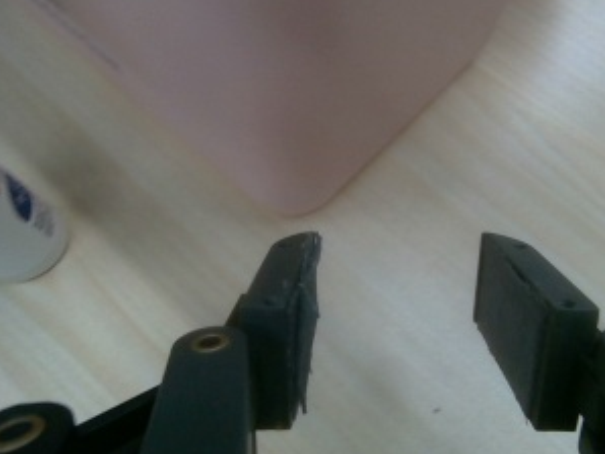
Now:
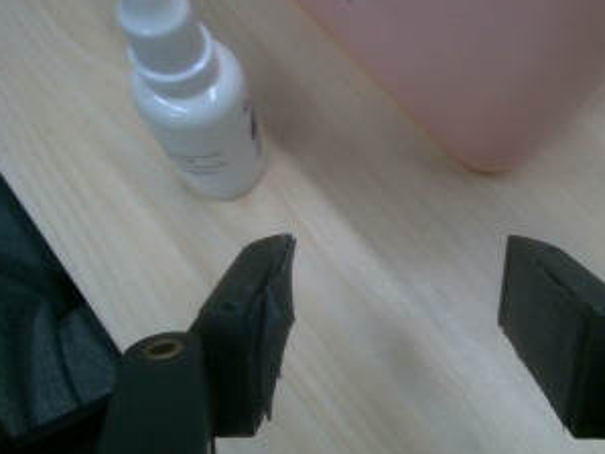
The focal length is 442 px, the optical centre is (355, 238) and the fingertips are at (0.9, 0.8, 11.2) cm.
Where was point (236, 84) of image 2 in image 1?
out of view
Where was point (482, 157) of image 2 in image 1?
[282, 201]
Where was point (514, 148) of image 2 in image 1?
[313, 188]
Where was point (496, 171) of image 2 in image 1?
[302, 213]
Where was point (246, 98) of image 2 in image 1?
out of view
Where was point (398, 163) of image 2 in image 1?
[207, 218]
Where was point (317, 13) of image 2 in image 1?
[116, 83]
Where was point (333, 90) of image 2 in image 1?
[141, 155]
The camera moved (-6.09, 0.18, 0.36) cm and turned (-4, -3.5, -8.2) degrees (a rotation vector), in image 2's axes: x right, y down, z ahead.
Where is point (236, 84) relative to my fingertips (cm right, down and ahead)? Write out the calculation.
Match in image 1: out of view, so can't triangulate
Estimated depth ≈ 11.9 cm
Right of the camera = (x - centre x) · depth / focal length = (236 - 355) · 11.9 / 442 = -3.2 cm
Down from the camera = (y - centre y) · depth / focal length = (84 - 238) · 11.9 / 442 = -4.1 cm
Offset = (right, down, depth) - fingertips = (-3.2, -4.1, 11.9) - (0.9, 0.8, 11.2) = (-4.1, -4.9, 0.7) cm
Between the fingers? no
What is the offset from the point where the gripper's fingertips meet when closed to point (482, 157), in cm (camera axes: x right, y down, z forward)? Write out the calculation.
Match in image 1: (282, 201)
Lens distortion: small
Without the rotation = (282, 201) rotated by (4, 3.5, 8.2) degrees = (317, 162)
Shift in x = 317 - 482 = -165 px
Pixels from centre = 317 - 355 = -38 px
Depth = (focal length · move right - pixels from centre · move ahead) / shift = (442 · (-6.09) - (-38) · 0.36) / (-165) = (-2691.78 - (-13.68)) / (-165) = -2678.1 / (-165) = 16.2 cm
Right of the camera = (x - centre x) · depth / focal length = (482 - 355) · 16.2 / 442 = 4.7 cm
Down from the camera = (y - centre y) · depth / focal length = (157 - 238) · 16.2 / 442 = -3.0 cm
Offset = (right, down, depth) - fingertips = (4.7, -3.0, 16.2) - (0.9, 0.8, 11.2) = (3.8, -3.8, 5.0) cm
Between the fingers? no
